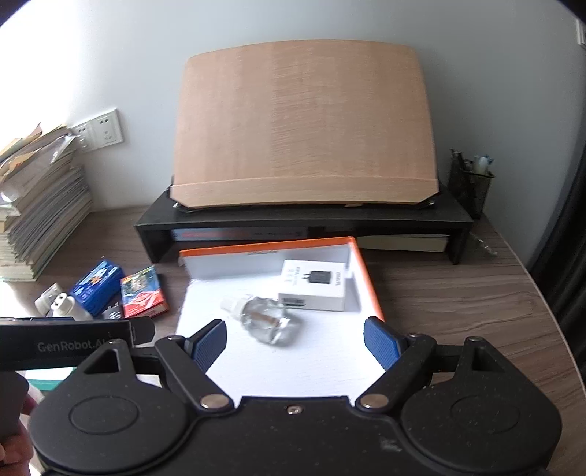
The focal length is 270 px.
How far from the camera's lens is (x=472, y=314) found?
29.0 cm

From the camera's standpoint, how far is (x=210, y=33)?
0.352m

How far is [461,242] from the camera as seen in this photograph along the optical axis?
0.337 meters

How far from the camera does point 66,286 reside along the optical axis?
0.374 meters

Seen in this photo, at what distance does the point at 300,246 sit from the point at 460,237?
22.6 cm

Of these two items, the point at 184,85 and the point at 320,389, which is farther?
the point at 184,85

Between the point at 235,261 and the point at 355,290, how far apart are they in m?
0.158

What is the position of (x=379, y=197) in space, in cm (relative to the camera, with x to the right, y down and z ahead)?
(11.1, -7.7, 33.8)

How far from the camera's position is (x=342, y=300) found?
0.985 feet

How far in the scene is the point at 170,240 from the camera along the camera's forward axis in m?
0.440

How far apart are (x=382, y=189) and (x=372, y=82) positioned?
0.171 metres

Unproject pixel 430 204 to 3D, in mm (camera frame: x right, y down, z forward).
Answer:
(185, -71, 335)

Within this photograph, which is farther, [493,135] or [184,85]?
[493,135]

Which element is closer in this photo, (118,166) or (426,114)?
(426,114)

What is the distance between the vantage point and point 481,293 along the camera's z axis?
12.32 inches

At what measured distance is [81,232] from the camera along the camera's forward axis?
518 millimetres

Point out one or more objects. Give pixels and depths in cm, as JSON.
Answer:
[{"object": "white charger box", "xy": [314, 286], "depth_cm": 31.1}, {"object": "orange-rimmed box lid", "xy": [366, 278], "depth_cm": 28.5}]

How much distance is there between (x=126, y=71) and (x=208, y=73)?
0.753 feet
